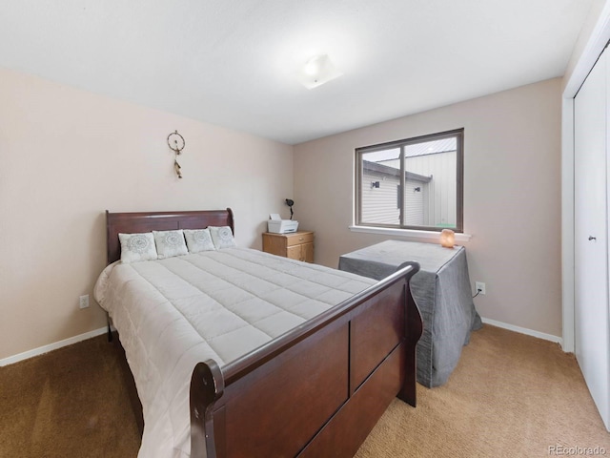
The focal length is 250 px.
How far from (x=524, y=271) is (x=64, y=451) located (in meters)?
3.54

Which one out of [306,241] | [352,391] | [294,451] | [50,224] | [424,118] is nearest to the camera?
[294,451]

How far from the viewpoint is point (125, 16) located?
1.47 m

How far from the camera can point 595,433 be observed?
4.39 feet

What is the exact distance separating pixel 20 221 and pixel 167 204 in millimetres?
1161

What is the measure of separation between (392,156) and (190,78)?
2525 mm

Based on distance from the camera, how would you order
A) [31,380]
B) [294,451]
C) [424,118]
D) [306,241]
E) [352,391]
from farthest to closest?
[306,241]
[424,118]
[31,380]
[352,391]
[294,451]

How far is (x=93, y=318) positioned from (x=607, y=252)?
3961 millimetres

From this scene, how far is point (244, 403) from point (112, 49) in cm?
235

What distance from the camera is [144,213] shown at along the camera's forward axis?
269cm

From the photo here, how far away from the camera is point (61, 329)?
7.47 ft

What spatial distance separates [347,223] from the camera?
3721 millimetres

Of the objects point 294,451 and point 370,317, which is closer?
point 294,451

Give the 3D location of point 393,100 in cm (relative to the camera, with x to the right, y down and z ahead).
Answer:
(92, -134, 261)

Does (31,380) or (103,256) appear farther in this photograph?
(103,256)

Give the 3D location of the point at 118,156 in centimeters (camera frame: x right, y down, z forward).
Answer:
(-191, -74, 255)

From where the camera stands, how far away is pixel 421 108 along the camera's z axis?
2797 mm

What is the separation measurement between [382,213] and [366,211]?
0.24m

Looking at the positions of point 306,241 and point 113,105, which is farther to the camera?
point 306,241

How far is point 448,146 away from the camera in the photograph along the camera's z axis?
2.90 metres

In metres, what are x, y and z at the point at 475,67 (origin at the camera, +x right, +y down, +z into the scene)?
(1.36, -1.29, 1.99)

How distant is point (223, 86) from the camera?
2.29 meters

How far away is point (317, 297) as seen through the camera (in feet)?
4.66
